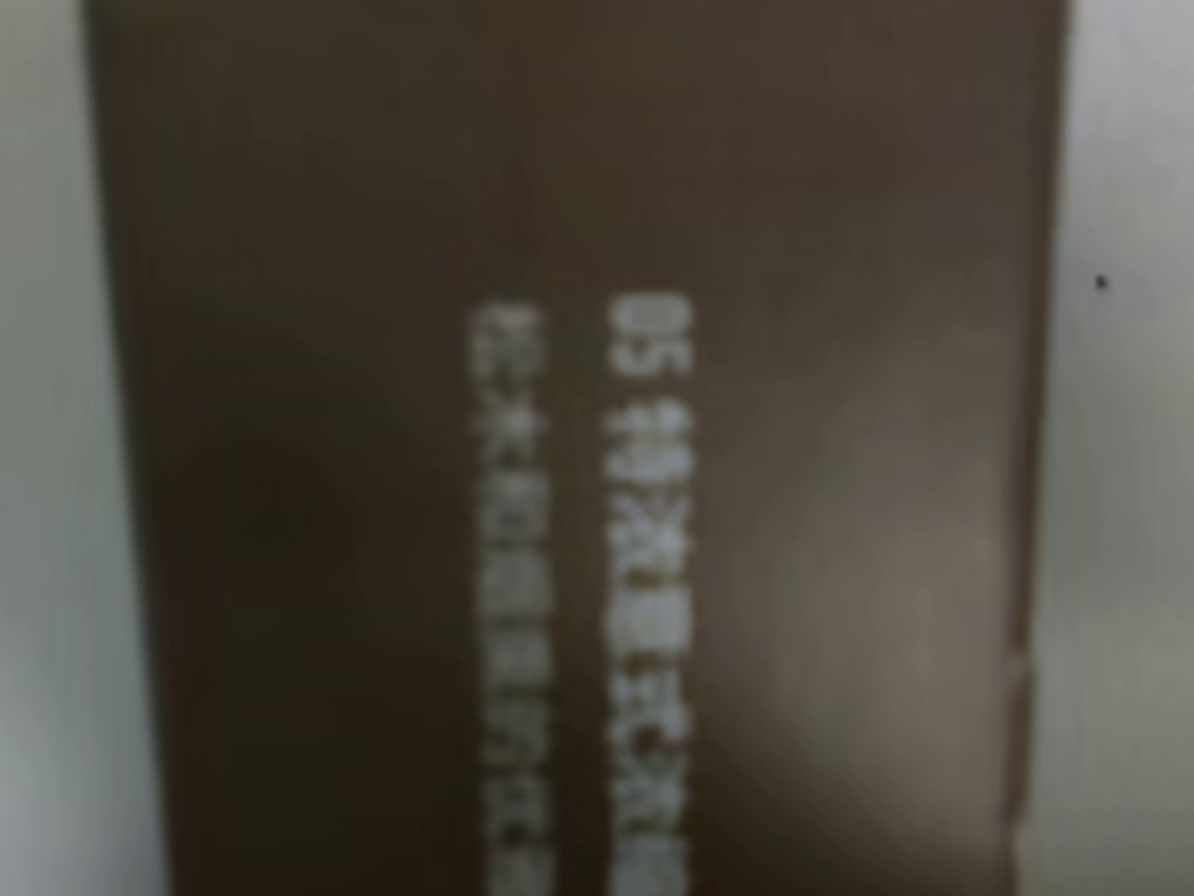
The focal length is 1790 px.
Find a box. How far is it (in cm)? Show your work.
Pixel: (592, 622)
Edges: (144, 600), (1028, 600)
Apparent span = 1028 - 144 = 884 px
Real span ~ 3.7 cm
Depth = focal length * real span / apparent span = 1790 * 3.7 / 884 = 7.5 cm
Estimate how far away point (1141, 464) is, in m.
0.137
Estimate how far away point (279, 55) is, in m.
0.070
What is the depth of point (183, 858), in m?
0.080
